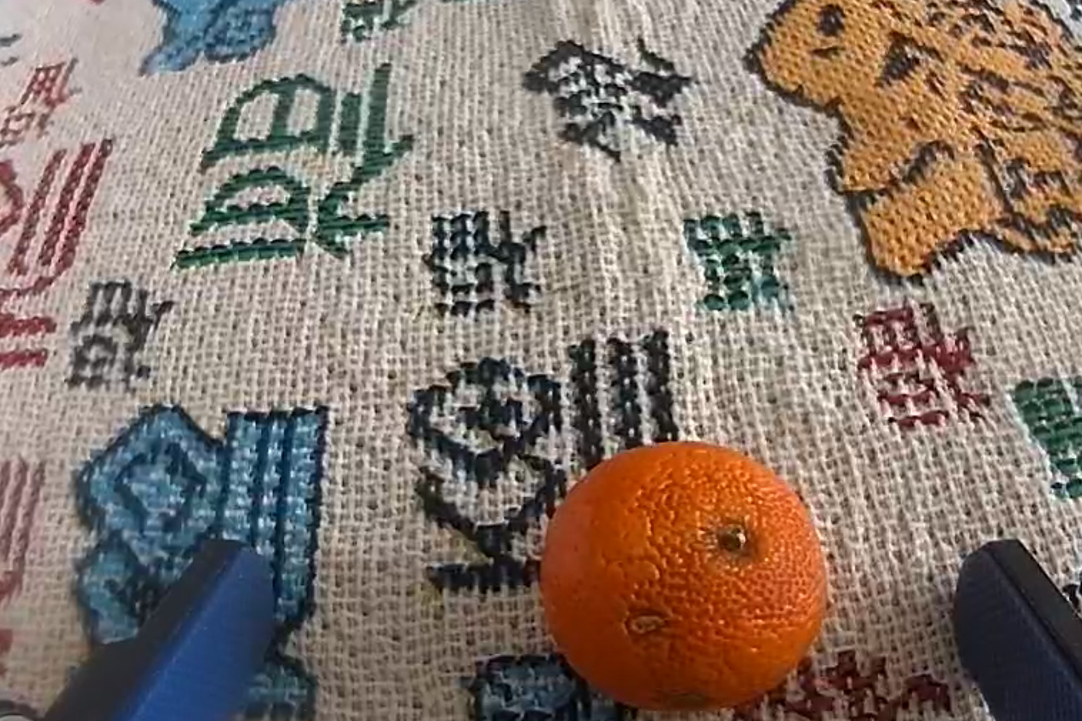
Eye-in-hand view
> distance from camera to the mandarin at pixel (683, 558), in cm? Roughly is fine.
9 cm
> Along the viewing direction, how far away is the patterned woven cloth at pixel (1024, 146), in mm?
162 mm
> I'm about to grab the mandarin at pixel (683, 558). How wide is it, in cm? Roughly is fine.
3 cm
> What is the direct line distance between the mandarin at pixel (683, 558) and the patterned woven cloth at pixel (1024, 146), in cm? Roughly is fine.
12 cm
